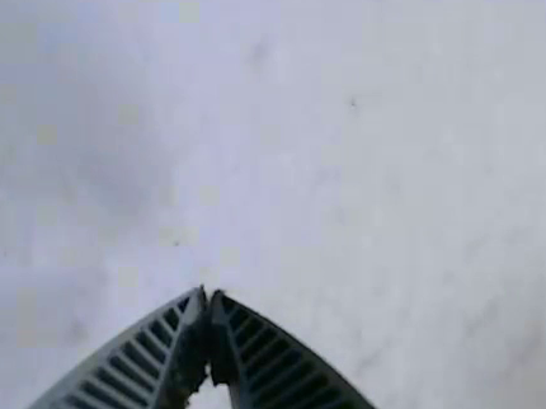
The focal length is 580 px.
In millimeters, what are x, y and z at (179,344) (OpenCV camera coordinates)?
(-17, 26, 106)

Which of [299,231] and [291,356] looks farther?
[299,231]

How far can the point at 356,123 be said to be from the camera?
0.148m

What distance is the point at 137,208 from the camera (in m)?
0.139

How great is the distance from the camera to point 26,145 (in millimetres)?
133

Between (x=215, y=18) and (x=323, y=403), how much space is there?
0.091 m

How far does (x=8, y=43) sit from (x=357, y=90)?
84 mm

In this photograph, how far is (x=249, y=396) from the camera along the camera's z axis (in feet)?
0.324

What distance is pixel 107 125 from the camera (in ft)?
0.445

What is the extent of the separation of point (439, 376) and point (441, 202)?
48mm

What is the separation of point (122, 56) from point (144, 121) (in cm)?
1.6

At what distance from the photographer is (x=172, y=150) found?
14.0 centimetres

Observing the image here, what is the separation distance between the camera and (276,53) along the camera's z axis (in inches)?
5.59

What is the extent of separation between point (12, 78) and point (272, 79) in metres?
0.062

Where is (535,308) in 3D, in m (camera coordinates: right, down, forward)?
(0.070, 0.028, 0.163)

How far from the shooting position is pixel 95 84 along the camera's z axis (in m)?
0.135

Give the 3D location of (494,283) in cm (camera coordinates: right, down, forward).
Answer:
(5.9, 2.1, 16.0)

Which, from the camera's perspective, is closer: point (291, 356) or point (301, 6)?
point (291, 356)

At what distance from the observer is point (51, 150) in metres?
0.134

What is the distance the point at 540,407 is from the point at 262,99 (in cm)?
11.5
